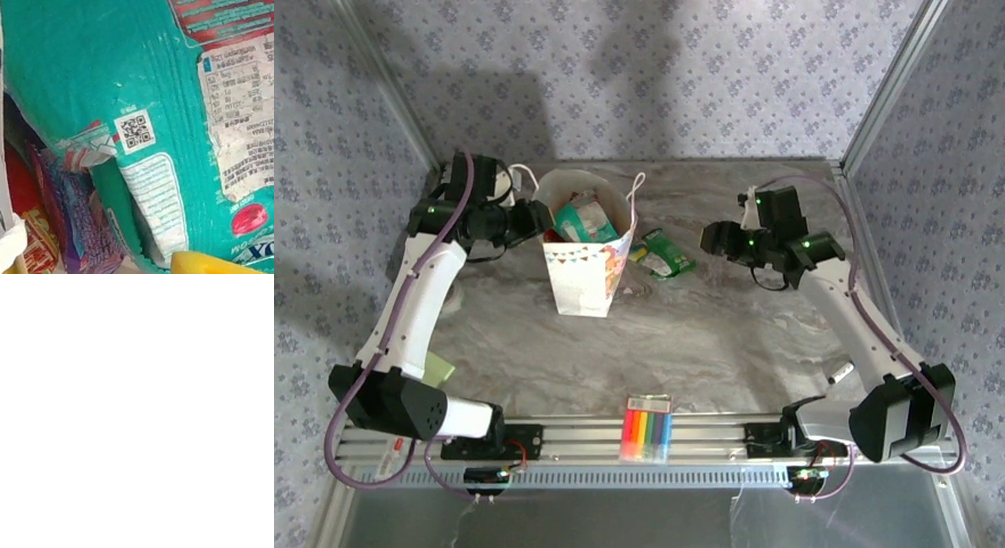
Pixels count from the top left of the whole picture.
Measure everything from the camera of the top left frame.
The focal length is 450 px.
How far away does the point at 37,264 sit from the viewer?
184 mm

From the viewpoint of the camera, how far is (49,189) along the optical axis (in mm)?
192

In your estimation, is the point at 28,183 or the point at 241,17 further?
the point at 28,183

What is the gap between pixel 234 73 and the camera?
0.160m

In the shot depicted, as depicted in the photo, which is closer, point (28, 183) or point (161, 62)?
point (161, 62)

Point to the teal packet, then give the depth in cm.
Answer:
[102,51], 14.6 cm

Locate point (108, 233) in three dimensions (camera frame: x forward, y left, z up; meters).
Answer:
(0.200, 0.013, -0.042)

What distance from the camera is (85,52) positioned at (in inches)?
5.73

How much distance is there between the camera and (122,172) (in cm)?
14.6

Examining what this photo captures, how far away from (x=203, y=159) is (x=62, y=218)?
0.068m

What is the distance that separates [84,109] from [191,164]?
4.2cm

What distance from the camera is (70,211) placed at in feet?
0.629

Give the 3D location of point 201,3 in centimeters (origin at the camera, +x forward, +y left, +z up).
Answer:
(15.5, -2.2, 4.6)

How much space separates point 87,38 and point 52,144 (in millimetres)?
39

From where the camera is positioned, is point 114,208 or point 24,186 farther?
point 24,186

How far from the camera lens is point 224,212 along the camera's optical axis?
0.557 feet

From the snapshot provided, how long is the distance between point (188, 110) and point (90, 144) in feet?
0.116

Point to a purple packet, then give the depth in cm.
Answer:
(80, 222), 19.3 cm

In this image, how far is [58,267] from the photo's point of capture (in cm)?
19.4
